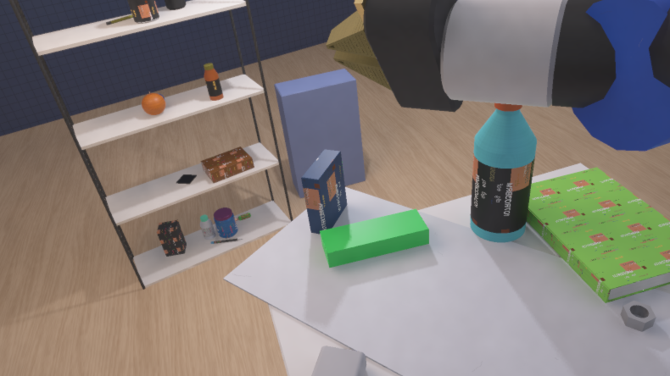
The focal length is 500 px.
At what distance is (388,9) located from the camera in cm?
32.8

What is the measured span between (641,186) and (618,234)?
5.534 ft

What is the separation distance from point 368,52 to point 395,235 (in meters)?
0.292

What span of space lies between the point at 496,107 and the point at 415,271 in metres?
0.213

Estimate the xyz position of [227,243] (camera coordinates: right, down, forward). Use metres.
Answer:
(-0.427, 0.221, 1.985)

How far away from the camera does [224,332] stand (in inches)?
63.87

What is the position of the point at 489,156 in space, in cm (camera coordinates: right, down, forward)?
(17.6, -3.6, 56.3)

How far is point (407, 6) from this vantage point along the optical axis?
322mm

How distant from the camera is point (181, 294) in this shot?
5.875 ft

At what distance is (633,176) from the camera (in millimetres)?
2062

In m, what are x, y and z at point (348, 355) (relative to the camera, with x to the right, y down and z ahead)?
(0.014, 0.163, 0.485)

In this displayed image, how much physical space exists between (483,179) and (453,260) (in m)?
0.106

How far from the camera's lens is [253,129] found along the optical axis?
9.278 ft

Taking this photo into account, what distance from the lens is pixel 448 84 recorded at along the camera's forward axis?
349 millimetres

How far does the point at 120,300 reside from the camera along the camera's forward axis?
1.801 metres

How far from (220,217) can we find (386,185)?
73.5 cm

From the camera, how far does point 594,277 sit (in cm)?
53.6
